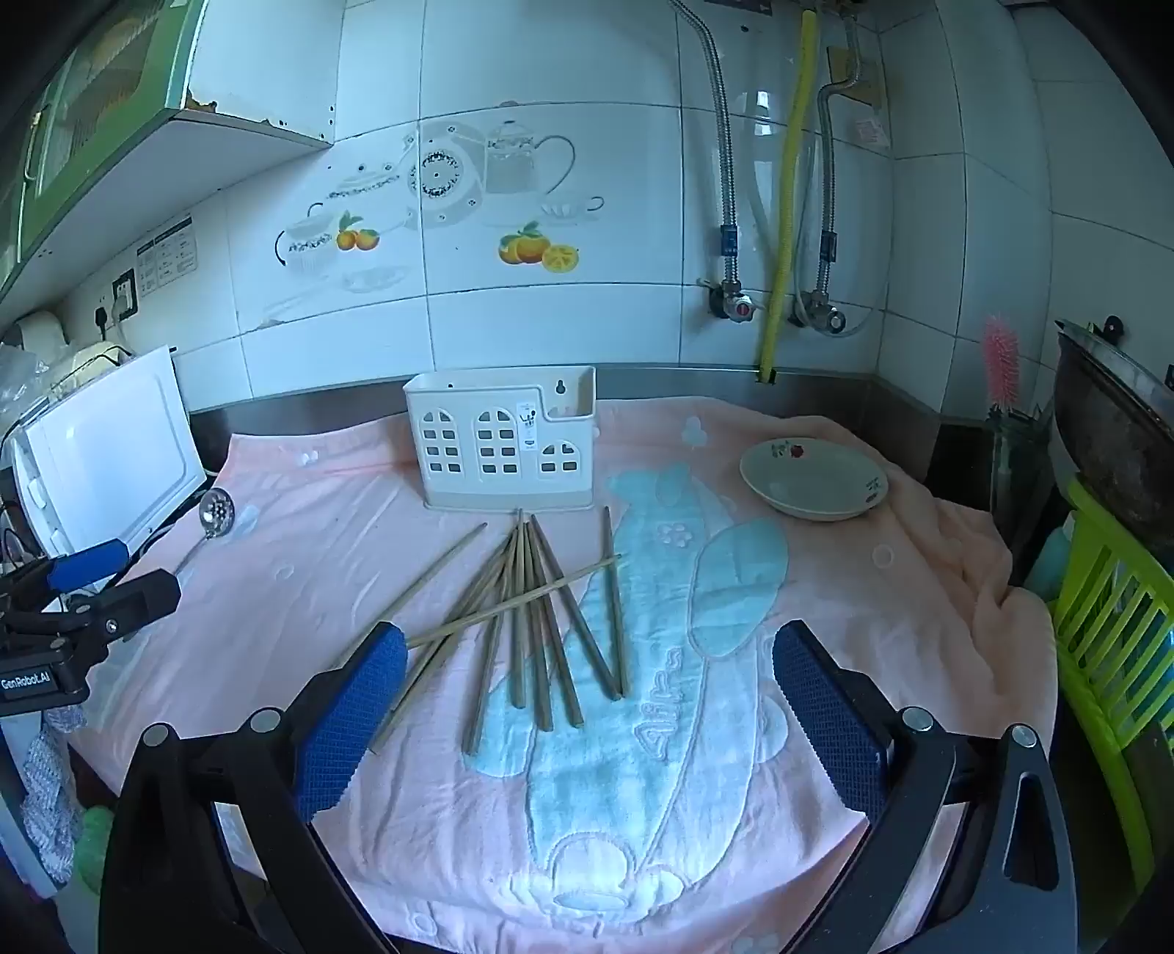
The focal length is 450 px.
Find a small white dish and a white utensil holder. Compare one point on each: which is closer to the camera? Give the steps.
Small white dish: pixel (808, 478), depth ≈ 51.0 cm
White utensil holder: pixel (503, 439), depth ≈ 44.0 cm
Comparison: 44.0 < 51.0
Answer: white utensil holder
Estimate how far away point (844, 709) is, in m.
0.07
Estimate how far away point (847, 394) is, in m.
0.57
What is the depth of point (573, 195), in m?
0.46
